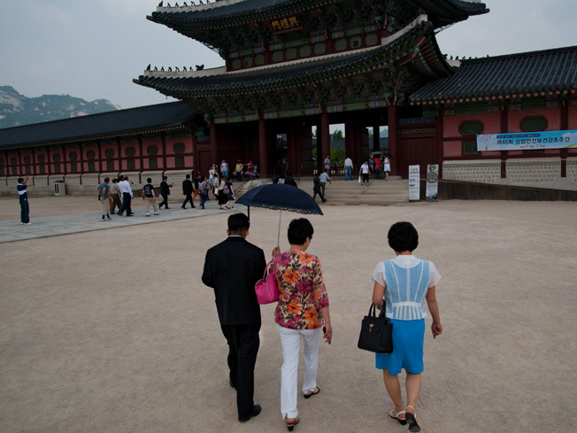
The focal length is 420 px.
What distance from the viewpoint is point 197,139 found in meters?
27.2

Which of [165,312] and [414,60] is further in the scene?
[414,60]

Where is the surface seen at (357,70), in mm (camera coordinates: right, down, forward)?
(3103, -6607, 18887)

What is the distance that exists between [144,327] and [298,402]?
2281 mm

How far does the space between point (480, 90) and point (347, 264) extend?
14.2m

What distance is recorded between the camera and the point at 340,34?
21743mm

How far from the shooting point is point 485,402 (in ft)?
10.3

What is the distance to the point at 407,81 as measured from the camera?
19.9 meters

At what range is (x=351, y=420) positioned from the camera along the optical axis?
298 cm

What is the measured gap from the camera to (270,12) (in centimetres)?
2152

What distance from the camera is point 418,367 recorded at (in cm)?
284

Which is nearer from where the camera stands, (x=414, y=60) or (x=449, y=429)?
(x=449, y=429)

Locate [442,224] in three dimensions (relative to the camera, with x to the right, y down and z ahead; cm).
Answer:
(419, 21, 1140)

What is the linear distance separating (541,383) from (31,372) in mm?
4287

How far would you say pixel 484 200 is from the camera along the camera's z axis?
59.9 feet

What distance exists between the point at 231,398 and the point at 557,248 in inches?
291

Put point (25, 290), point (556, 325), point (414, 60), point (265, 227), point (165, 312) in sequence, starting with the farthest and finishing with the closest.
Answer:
point (414, 60) > point (265, 227) > point (25, 290) > point (165, 312) > point (556, 325)

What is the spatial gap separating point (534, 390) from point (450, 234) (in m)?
7.06

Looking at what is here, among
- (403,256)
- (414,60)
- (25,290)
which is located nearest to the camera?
(403,256)

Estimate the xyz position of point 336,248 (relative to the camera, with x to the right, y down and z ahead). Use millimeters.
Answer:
(1004, 660, 8778)

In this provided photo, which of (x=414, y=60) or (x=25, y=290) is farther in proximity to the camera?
(x=414, y=60)

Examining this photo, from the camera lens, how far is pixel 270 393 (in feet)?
11.1

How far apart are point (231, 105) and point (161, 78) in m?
5.26
